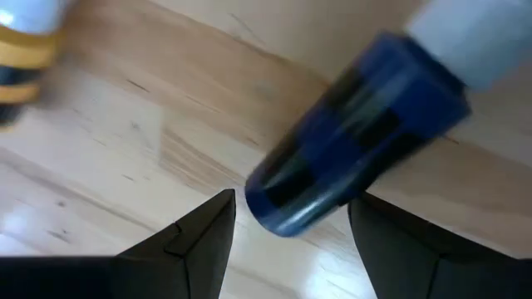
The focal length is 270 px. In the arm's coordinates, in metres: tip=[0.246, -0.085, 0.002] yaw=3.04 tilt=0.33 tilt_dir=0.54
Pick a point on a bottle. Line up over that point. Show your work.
Bottle: pixel (392, 104)
Going straight down, the gripper lands at: (293, 198)
Error right in the picture ≈ 0.026 m
Error up in the picture ≈ 0.047 m
Picture right, in the arm's axes = (cos(yaw), sin(yaw)) = (cos(3.04), sin(3.04)) = (-0.995, 0.101)
Picture up, in the arm's axes = (-sin(yaw), cos(yaw)) = (-0.101, -0.995)
Move = error right × picture right + error up × picture up = 0.026 × (-0.995, 0.101) + 0.047 × (-0.101, -0.995) = (-0.031, -0.044) m
New position = tip + move = (0.246, -0.085) + (-0.031, -0.044) = (0.215, -0.129) m
Distance to move = √((-0.031)² + (-0.044)²) = 0.054 m
Already lined up (within 0.02 m)? 0.054 ≥ 0.02, so no
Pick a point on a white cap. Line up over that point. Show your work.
White cap: pixel (474, 32)
Going straight down, the gripper lands at: (293, 198)
Error right in the picture ≈ 0.041 m
Error up in the picture ≈ 0.064 m
Picture right, in the arm's axes = (cos(yaw), sin(yaw)) = (cos(3.04), sin(3.04)) = (-0.995, 0.101)
Picture up, in the arm's axes = (-sin(yaw), cos(yaw)) = (-0.101, -0.995)
Move = error right × picture right + error up × picture up = 0.041 × (-0.995, 0.101) + 0.064 × (-0.101, -0.995) = (-0.047, -0.060) m
New position = tip + move = (0.246, -0.085) + (-0.047, -0.060) = (0.199, -0.145) m
Distance to move = √((-0.047)² + (-0.060)²) = 0.076 m
Already lined up (within 0.02 m)? 0.076 ≥ 0.02, so no
